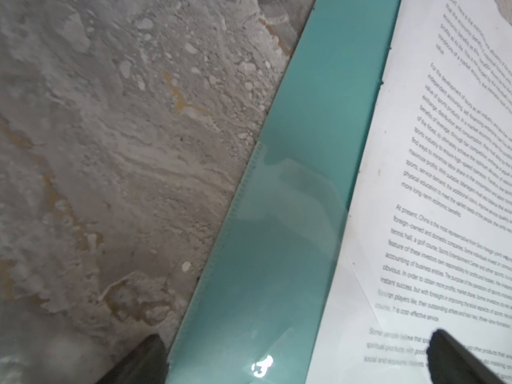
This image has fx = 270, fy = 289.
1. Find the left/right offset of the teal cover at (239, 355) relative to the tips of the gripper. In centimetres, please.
For the fingers to line up with the teal cover at (239, 355), the hand should shift 2.2 centimetres left.
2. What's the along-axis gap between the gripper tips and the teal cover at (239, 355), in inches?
The forward distance from the fingertips along the approach axis to the teal cover at (239, 355) is 0.4 inches.
